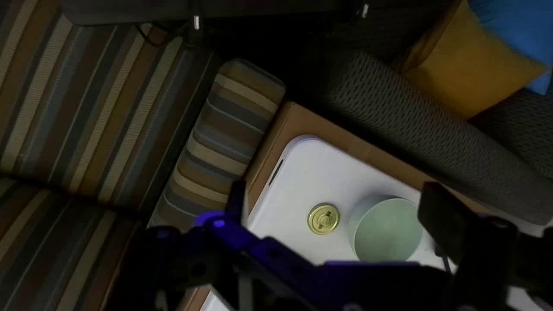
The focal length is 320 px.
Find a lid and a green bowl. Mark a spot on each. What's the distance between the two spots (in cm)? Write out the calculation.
Lid: at (324, 218), depth ≈ 63.7 cm
Green bowl: at (388, 230), depth ≈ 66.5 cm
Gap across the image ≈ 14.2 cm
Depth gap = 66.5 - 63.7 = 2.8 cm
Straight-line distance = √(gap across the image² + depth gap²) = √(14.2² + 2.8²) = 14.5 cm
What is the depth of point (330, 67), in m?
0.69
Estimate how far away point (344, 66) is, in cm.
65.5
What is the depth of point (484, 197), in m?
0.86
